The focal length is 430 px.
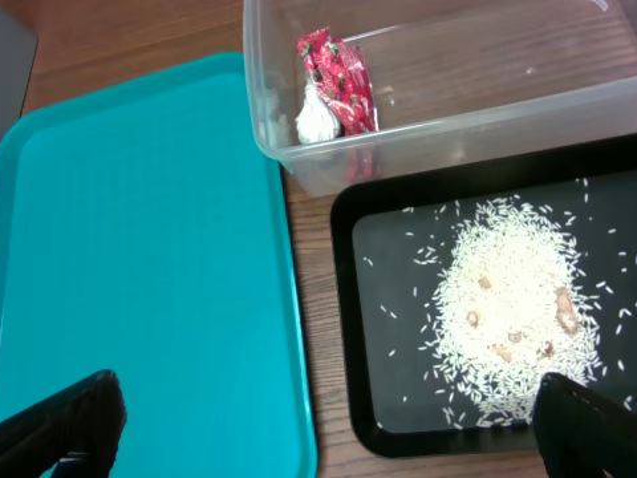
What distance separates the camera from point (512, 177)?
0.321 metres

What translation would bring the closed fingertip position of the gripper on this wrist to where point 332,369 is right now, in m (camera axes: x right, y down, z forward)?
(0.009, 0.063, 0.227)

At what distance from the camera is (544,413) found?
0.090m

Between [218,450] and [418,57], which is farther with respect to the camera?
[418,57]

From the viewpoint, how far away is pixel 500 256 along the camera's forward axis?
12.37 inches

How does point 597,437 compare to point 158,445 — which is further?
point 158,445

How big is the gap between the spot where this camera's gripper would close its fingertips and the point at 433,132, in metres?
0.208

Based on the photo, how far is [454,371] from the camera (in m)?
0.300

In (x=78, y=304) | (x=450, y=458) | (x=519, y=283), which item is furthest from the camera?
(x=78, y=304)

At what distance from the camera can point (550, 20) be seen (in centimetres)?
37.2

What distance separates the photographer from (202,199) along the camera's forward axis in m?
0.395

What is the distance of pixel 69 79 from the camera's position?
1.610ft

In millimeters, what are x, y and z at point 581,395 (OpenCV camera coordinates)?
(50, 29, 79)

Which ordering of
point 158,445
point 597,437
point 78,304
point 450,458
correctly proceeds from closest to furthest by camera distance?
point 597,437 → point 450,458 → point 158,445 → point 78,304

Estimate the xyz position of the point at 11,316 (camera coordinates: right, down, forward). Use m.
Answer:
(-0.285, 0.072, 0.402)

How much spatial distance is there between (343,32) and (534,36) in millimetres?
170

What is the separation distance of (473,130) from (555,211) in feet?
0.350

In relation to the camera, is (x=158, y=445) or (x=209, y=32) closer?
(x=158, y=445)

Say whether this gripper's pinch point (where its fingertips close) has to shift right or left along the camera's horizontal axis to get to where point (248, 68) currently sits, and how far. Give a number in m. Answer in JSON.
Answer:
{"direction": "left", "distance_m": 0.051}

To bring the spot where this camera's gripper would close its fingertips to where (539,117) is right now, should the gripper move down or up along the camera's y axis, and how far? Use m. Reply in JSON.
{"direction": "up", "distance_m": 0.109}

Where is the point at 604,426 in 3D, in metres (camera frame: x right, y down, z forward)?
(0.048, 0.032, 0.071)

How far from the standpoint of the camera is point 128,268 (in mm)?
390

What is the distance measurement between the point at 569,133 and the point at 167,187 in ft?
1.103

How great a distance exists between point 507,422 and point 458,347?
5.7cm

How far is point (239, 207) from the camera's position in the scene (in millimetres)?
383

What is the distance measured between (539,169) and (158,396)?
34.2cm

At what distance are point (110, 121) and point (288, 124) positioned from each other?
20.8cm
